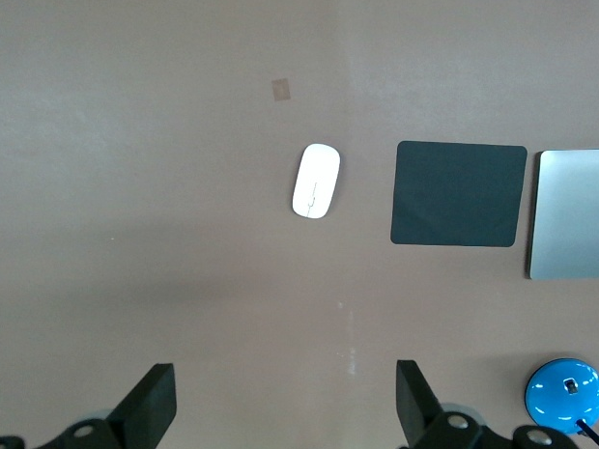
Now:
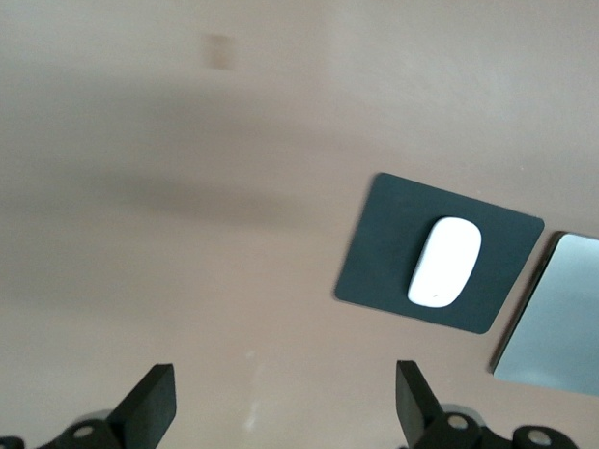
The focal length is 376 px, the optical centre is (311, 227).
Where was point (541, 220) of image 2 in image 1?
[523, 147]
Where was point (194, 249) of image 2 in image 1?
[286, 228]
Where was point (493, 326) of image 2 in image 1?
[516, 238]
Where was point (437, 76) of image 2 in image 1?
[421, 70]
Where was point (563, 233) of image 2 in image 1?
[541, 152]
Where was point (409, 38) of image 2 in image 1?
[397, 51]
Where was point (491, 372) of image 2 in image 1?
[528, 277]
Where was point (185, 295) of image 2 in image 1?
[285, 267]
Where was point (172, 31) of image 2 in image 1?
[250, 84]
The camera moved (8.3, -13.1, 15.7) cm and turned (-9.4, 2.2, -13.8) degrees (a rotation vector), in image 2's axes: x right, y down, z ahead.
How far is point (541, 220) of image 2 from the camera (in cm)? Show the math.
Match in image 1: (523, 147)
Lens distortion: small
Corrected for the turn = (523, 147) rotated by (9.4, -2.2, 13.8) degrees = (532, 136)
Parallax in y = 136 − 220 = -84 px
Pixels from centre = 136 − 227 = -91 px
Depth = (focal length × move down − pixels from centre × move ahead) / parallax = (376 × (-13.1) − (-91) × 15.7) / (-84) = (-4925.6 − (-1428.7)) / (-84) = -3496.9 / (-84) = 41.6 cm
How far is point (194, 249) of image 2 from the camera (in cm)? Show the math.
Match in image 1: (286, 228)
Lens distortion: small
Corrected for the turn = (286, 228) rotated by (9.4, -2.2, 13.8) degrees = (279, 158)
Parallax in y = 158 − 249 = -91 px
Pixels from centre = 158 − 227 = -69 px
Depth = (focal length × move down − pixels from centre × move ahead) / parallax = (376 × (-13.1) − (-69) × 15.7) / (-91) = (-4925.6 − (-1083.3)) / (-91) = -3842.3 / (-91) = 42.2 cm
